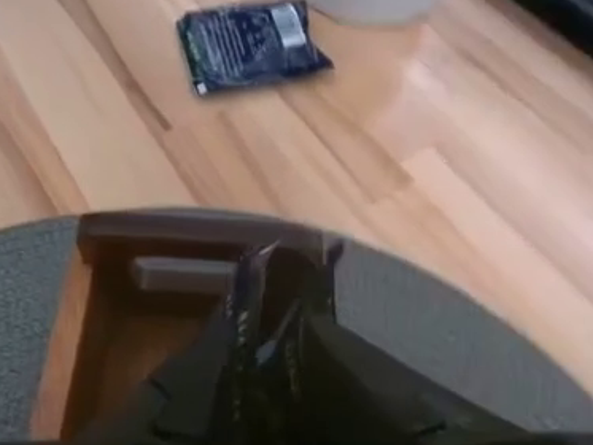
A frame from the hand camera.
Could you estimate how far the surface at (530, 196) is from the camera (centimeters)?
26.1 centimeters
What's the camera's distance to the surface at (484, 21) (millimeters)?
336 millimeters
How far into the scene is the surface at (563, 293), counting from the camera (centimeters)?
23.3 centimeters
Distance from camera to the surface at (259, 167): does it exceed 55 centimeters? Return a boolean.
false
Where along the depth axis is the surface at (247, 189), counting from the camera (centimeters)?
23.5 centimeters
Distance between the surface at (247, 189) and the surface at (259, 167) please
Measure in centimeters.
1.5 centimeters
